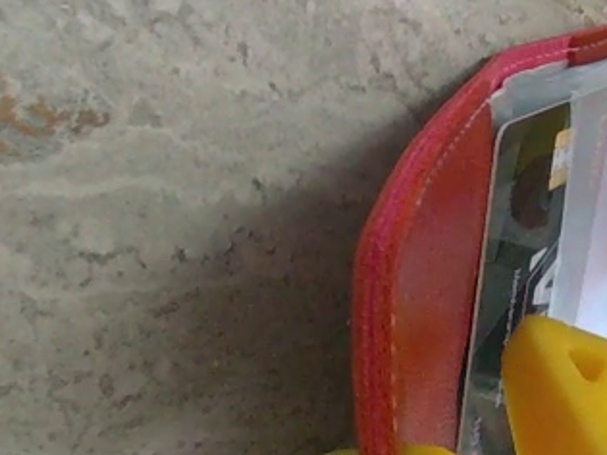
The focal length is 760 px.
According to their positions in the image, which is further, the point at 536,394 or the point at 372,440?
the point at 536,394

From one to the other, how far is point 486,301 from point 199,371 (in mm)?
52

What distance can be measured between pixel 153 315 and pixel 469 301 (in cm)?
5.3

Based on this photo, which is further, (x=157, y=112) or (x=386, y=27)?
(x=386, y=27)

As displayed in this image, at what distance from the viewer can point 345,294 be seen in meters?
0.123

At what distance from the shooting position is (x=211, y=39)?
0.090 m

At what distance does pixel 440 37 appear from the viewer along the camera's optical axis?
0.387ft

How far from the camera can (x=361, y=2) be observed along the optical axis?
104 mm

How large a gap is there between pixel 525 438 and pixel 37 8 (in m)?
0.095

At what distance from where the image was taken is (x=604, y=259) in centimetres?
17.0

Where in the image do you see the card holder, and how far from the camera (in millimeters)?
[421, 295], 106 millimeters

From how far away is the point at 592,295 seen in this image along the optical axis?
0.559ft

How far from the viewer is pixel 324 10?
0.329 ft

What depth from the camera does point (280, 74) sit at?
0.099m

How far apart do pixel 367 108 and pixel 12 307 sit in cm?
5.5

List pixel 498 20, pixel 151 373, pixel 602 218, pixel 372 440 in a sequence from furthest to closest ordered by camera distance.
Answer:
1. pixel 602 218
2. pixel 498 20
3. pixel 151 373
4. pixel 372 440

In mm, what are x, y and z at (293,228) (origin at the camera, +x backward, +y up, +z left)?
(-110, 0, 1)

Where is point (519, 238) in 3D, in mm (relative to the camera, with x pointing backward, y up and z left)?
(-135, -2, -39)
